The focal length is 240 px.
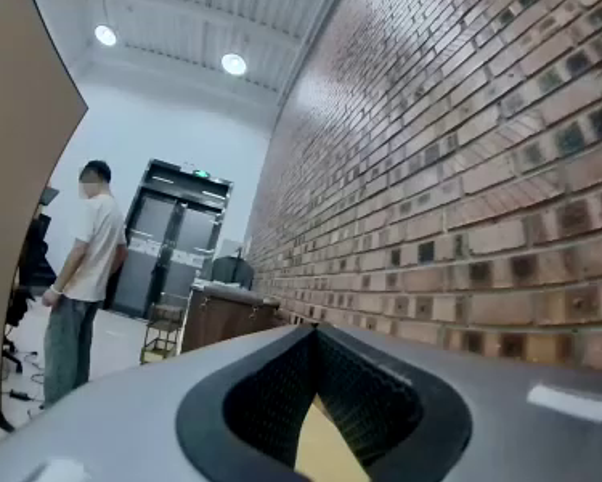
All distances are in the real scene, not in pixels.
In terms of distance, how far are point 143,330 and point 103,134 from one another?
3968mm

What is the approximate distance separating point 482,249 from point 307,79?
3.215 m

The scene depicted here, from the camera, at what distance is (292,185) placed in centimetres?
190.8

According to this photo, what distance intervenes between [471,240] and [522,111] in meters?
0.264

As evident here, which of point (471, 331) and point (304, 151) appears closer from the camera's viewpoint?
point (471, 331)

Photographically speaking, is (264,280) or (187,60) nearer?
(264,280)

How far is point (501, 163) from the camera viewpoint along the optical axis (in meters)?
0.352

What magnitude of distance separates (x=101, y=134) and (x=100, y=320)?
366.5cm

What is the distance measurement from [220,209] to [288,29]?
3.949 m

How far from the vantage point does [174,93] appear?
457.2cm

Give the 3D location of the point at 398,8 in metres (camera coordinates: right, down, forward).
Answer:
(0.471, -1.099, 0.796)

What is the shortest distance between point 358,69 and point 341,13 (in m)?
1.795

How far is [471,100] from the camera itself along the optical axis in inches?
16.71

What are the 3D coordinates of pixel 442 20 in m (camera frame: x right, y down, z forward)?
(0.457, -0.697, 0.516)

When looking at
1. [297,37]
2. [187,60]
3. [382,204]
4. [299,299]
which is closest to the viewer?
[382,204]

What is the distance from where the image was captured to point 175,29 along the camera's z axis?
3.711m

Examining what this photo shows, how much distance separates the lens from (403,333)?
1.692ft

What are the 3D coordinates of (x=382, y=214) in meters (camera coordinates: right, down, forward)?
(0.245, -0.077, 0.697)

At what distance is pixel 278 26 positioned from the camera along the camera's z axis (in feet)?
12.127

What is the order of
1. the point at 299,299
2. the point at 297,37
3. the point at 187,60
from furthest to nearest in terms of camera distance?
1. the point at 187,60
2. the point at 297,37
3. the point at 299,299

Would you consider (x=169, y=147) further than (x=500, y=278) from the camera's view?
Yes

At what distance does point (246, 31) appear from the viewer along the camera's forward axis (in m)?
3.627

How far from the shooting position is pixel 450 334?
0.403 metres
